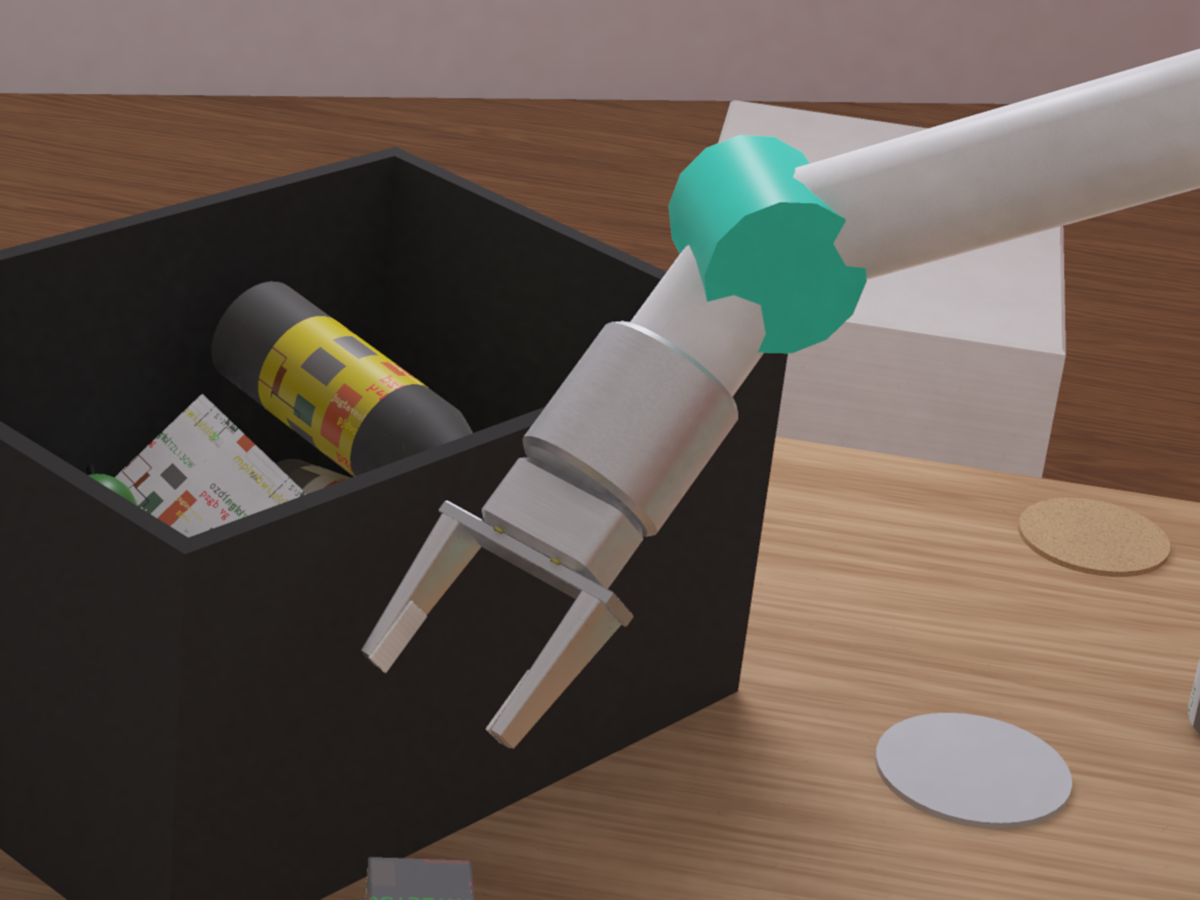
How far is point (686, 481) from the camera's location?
1199 millimetres

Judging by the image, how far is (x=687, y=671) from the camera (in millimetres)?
1503

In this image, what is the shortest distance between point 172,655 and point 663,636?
345 millimetres

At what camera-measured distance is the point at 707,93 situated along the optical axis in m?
4.655

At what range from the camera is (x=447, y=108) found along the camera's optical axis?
4.499 meters

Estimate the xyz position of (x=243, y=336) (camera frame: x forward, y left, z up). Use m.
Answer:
(1.493, 0.189, 0.060)

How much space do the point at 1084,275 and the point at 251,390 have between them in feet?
9.212

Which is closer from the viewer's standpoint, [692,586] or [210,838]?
[210,838]

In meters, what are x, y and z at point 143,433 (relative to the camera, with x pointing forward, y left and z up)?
(1.548, 0.251, 0.009)

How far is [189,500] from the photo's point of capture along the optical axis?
57.14 inches

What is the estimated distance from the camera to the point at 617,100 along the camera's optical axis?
4616 millimetres

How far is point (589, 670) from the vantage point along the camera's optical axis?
1.434 m

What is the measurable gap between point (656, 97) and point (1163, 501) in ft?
9.515

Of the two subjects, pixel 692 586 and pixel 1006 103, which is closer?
pixel 692 586

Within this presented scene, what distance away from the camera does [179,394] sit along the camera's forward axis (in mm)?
1557

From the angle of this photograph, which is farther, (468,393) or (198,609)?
(468,393)

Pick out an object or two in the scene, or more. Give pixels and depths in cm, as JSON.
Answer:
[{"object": "coaster", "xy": [1094, 537], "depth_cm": 175.0}]

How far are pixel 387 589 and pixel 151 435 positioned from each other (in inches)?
12.35
